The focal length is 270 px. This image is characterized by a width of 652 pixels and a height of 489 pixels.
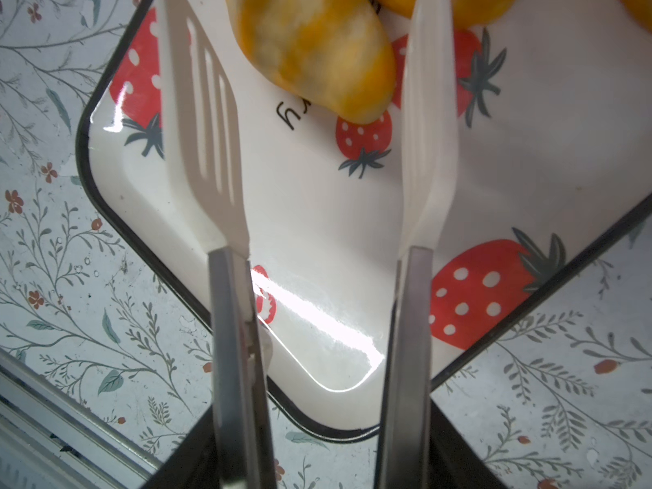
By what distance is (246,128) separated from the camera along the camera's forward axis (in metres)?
0.17

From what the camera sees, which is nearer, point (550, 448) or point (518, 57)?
point (518, 57)

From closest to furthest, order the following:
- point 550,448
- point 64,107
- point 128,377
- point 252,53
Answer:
point 252,53
point 550,448
point 64,107
point 128,377

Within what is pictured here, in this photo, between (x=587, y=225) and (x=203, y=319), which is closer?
(x=587, y=225)

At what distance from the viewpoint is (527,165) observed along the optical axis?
14.3 centimetres

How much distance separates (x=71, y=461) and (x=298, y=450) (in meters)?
0.23

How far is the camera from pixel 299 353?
0.612 ft

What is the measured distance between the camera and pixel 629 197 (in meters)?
0.13

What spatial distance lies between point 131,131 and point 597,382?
1.054 ft

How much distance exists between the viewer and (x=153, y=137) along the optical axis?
0.18m

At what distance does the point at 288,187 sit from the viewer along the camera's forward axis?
17.1cm

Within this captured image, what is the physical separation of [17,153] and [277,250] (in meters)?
0.23

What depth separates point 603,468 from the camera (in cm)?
16.3

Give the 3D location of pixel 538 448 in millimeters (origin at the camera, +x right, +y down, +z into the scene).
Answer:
(128, 115, 168)

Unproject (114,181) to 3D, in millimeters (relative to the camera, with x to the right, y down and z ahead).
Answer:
(-147, -41, 187)

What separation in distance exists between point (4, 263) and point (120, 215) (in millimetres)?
151

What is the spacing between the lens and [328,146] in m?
0.16

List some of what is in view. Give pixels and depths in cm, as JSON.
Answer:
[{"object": "striped golden roll", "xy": [317, 55], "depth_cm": 12.3}, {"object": "strawberry tray", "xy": [317, 262], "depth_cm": 17.4}]
